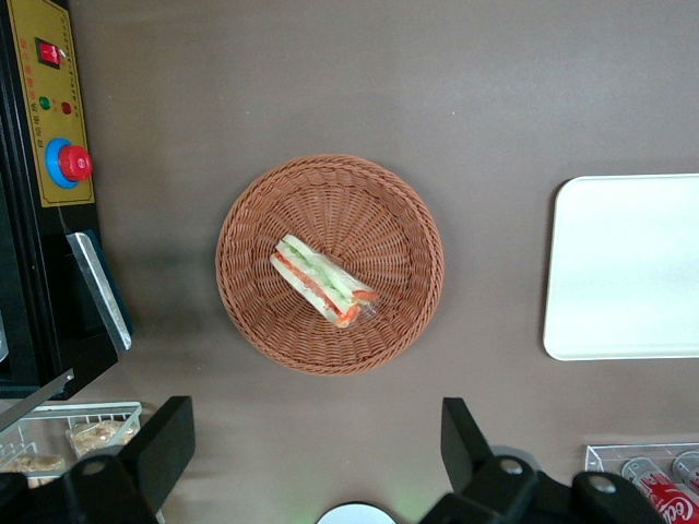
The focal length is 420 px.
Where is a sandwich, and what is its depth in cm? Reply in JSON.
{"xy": [324, 280], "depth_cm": 50.5}
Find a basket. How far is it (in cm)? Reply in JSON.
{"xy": [261, 317], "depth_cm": 59.2}
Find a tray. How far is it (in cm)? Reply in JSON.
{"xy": [623, 269], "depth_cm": 59.2}
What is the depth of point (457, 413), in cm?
13.2
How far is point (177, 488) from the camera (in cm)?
69.9
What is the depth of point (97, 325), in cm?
56.8
